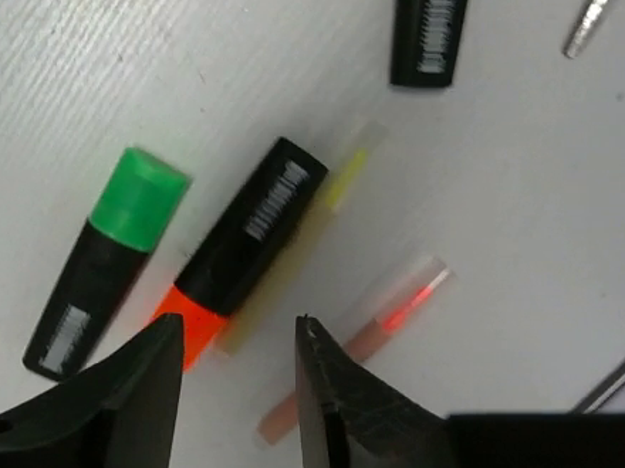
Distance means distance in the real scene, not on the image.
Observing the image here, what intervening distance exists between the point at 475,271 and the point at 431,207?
37mm

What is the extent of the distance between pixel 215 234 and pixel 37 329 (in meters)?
0.085

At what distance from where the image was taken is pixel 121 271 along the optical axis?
0.212 m

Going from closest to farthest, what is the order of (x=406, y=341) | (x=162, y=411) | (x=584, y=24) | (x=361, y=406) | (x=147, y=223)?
(x=361, y=406) < (x=162, y=411) < (x=147, y=223) < (x=584, y=24) < (x=406, y=341)

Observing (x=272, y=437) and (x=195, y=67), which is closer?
(x=195, y=67)

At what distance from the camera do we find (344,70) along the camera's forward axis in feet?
0.717

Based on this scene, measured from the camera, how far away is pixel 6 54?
19.5cm

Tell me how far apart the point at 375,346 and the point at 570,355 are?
3.89 inches

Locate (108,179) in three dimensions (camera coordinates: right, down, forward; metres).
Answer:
(-0.077, -0.021, 0.205)

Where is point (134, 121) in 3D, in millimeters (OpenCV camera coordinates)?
(-68, -43, 210)

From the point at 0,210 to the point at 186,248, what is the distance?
0.247 ft

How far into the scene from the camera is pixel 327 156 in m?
0.227

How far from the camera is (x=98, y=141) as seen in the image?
21.0 centimetres

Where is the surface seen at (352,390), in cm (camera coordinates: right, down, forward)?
(0.7, 2.6, 9.2)

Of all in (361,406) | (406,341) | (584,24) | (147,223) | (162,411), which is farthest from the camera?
(406,341)

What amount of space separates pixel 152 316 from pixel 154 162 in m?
0.064

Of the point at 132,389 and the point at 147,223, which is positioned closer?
the point at 132,389

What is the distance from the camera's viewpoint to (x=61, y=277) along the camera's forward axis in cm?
21.3

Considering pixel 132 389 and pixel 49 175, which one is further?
pixel 49 175

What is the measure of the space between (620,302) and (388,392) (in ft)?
0.723

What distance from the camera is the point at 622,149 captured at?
248mm

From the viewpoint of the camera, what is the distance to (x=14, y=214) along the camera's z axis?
21.2cm

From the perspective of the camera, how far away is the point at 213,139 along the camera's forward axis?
0.713 feet
